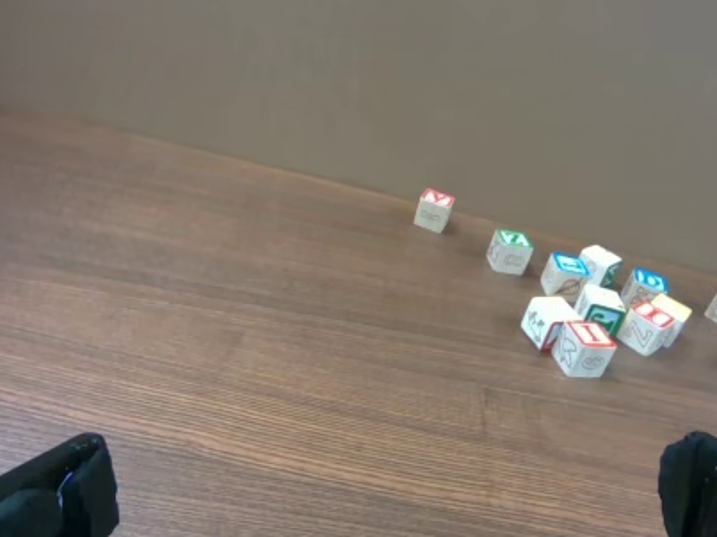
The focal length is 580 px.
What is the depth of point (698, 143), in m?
0.591
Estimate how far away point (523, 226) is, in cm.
64.2
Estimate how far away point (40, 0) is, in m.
0.549
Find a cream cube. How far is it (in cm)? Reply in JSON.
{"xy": [548, 312], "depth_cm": 44.1}
